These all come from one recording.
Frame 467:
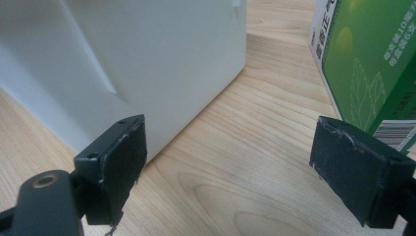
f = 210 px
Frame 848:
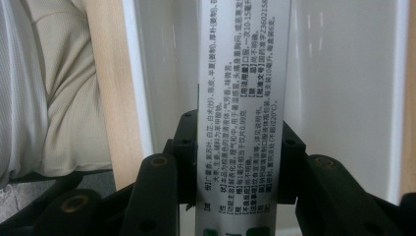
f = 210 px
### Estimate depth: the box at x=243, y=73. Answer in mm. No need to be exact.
roughly 69 mm

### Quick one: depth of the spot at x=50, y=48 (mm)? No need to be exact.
roughly 283 mm

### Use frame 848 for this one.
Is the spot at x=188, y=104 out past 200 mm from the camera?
yes

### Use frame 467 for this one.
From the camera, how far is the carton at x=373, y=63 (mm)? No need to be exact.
roughly 109 mm

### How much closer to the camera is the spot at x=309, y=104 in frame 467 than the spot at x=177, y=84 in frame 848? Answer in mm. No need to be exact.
97 mm

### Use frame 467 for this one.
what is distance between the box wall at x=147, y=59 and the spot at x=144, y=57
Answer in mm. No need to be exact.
roughly 3 mm

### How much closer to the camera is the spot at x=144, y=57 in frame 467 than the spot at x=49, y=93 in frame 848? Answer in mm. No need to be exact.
181 mm

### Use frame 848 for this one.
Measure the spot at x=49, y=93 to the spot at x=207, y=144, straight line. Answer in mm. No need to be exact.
roughly 308 mm

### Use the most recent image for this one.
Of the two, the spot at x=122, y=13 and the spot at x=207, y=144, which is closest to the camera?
the spot at x=207, y=144

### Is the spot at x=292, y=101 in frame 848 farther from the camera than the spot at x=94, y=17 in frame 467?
yes

